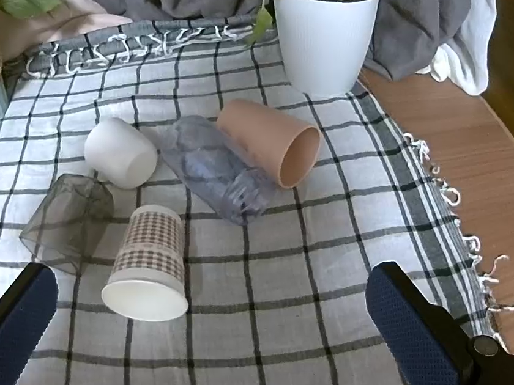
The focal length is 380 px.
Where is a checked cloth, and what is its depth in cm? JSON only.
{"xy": [274, 370], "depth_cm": 27.7}
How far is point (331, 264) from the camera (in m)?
0.34
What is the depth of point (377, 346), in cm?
27.5
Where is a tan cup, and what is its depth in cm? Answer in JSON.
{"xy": [281, 143], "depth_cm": 36.5}
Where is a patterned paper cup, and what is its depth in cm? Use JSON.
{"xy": [145, 287], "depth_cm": 28.2}
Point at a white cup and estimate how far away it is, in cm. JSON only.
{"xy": [114, 149], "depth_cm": 39.8}
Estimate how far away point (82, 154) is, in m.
0.48
